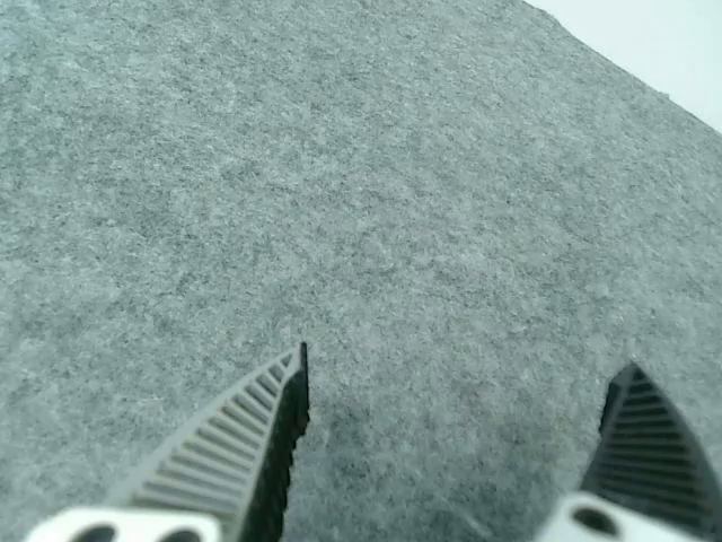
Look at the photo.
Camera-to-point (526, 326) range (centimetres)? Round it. 22
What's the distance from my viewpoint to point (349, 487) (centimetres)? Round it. 17
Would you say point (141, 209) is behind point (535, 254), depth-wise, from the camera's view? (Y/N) N
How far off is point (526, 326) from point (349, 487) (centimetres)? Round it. 10
